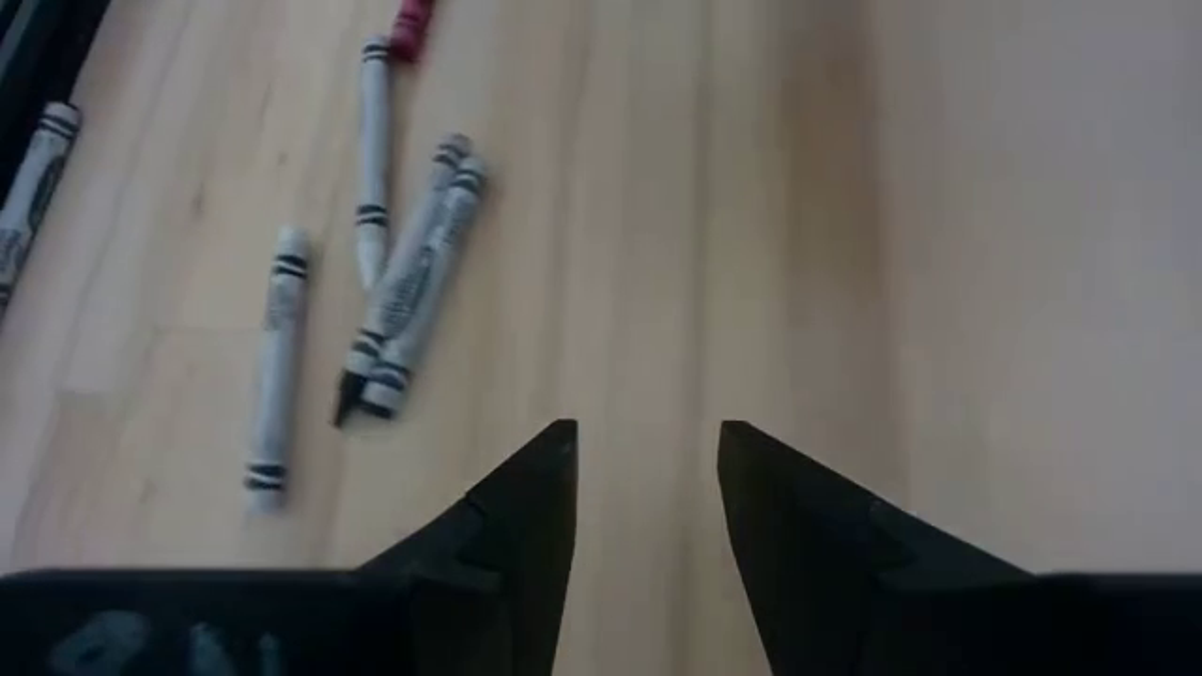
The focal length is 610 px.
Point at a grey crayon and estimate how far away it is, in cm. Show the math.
Location: (290, 263)
Opposite edges: (262, 509), (292, 228)
Apparent size = sqrt((292 - 262)**2 + (509 - 228)**2) = 283 px
Actual size ~ 8.0 cm
Depth = focal length * actual size / apparent size = 610 * 8.0 / 283 = 17.2 cm
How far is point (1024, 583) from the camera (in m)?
0.04
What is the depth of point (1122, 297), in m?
0.15
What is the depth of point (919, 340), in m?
0.15
